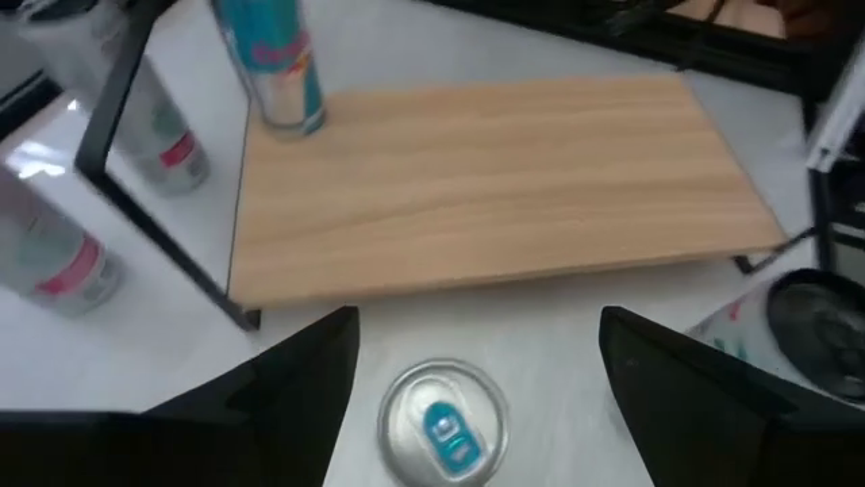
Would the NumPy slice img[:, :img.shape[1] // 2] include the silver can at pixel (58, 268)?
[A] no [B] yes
[B]

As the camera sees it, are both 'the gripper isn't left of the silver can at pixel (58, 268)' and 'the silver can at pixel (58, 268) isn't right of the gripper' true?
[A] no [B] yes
[B]

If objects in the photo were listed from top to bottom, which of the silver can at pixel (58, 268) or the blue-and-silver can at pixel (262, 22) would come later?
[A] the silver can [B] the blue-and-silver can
[A]

